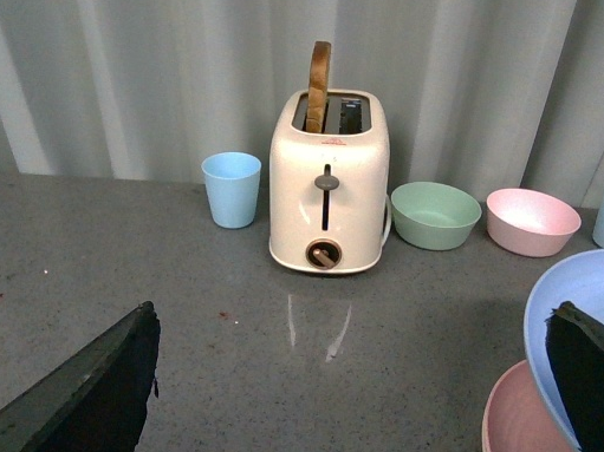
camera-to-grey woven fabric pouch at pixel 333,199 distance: not visible
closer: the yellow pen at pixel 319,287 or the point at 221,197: not in the image
